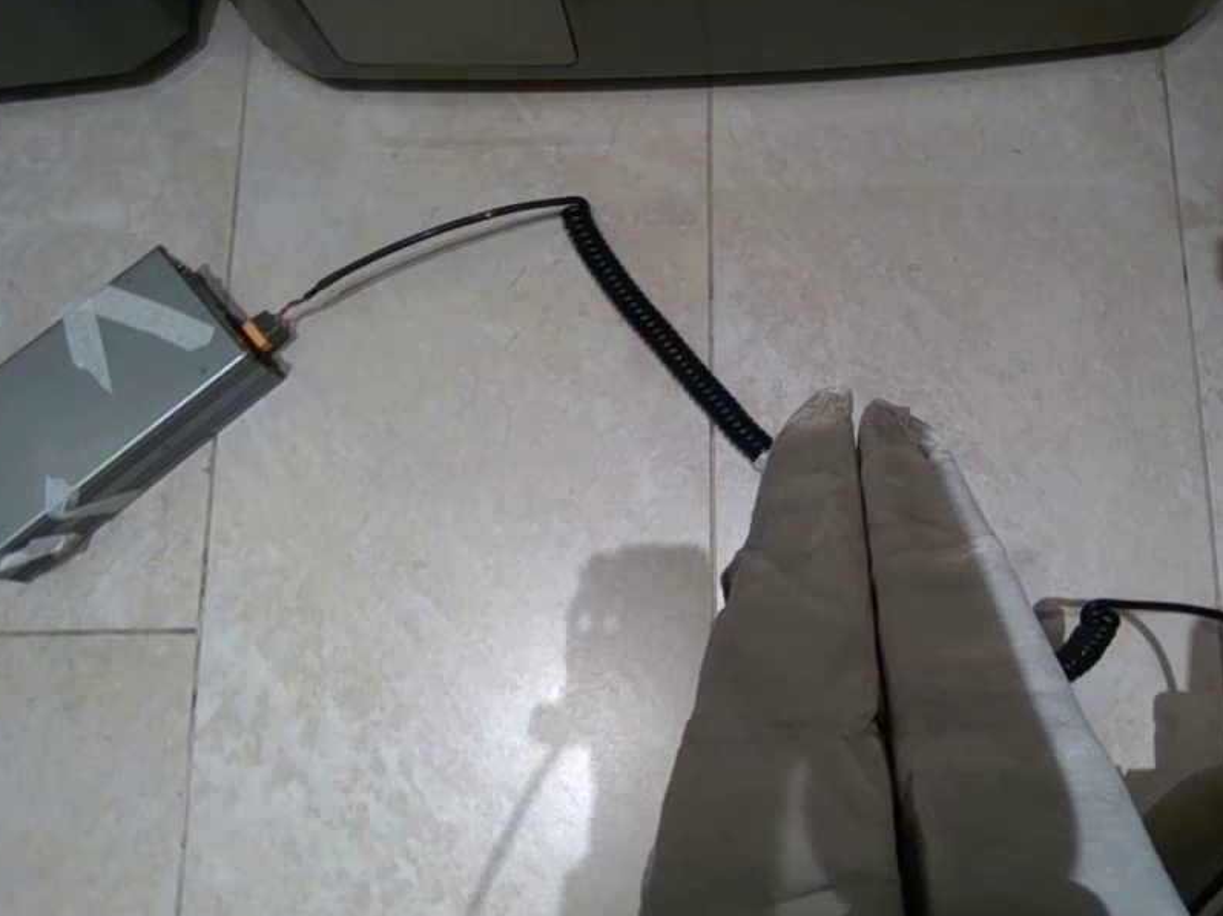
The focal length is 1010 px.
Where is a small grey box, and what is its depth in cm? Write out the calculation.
Pixel: (77, 422)
Edge pixels: (29, 344), (140, 492)
Size in pixels = √((140 - 29)² + (492 - 344)²) = 185 px
True size ≈ 11.0 cm
Depth = focal length · true size / size in pixels = 1010 · 11.0 / 185 = 60.1 cm
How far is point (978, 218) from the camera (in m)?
0.705
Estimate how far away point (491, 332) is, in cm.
68.6
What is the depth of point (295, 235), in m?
0.696
